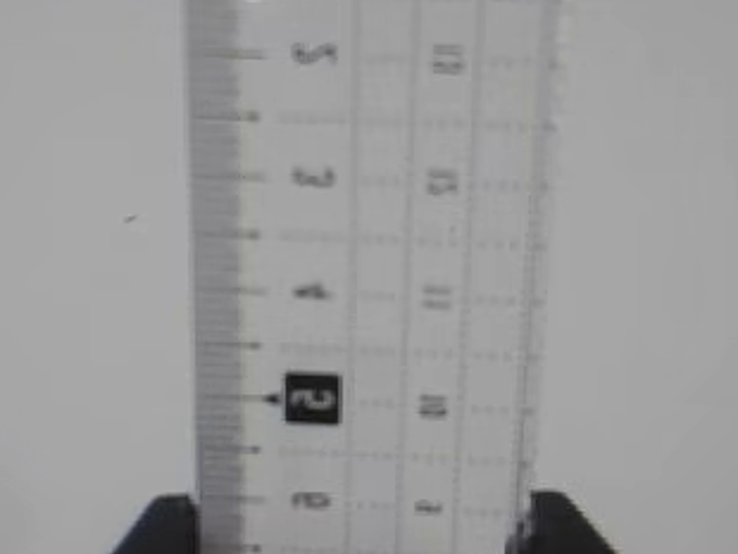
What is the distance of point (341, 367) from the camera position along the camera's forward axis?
0.10 metres

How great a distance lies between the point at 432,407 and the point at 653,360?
0.27 metres

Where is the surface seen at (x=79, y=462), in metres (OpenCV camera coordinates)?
(-0.084, 0.054, 0.340)

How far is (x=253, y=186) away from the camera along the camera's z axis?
0.10 m

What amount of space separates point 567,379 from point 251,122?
272 mm

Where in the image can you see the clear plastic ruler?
(379, 296)

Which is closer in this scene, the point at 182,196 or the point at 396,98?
the point at 396,98

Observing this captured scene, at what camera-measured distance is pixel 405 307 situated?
102 mm

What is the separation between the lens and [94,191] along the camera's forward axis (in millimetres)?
444

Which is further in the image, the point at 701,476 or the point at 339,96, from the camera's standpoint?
the point at 701,476

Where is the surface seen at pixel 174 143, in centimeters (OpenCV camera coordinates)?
(-7.7, -5.3, 46.6)

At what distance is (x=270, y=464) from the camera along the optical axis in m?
0.11

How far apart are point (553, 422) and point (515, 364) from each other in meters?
0.24

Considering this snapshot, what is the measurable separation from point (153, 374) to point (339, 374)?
0.891 feet

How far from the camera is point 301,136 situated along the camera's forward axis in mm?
99

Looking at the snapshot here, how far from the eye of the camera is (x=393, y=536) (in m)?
0.11

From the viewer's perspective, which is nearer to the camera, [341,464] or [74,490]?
[341,464]

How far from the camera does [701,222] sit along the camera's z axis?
0.41 meters
